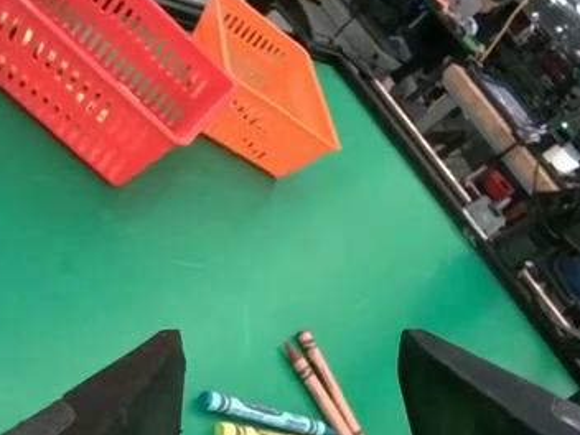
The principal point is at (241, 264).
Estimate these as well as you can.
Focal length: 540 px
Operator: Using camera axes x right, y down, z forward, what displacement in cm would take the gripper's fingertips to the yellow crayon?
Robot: [-1.5, 5.9, 13.2]
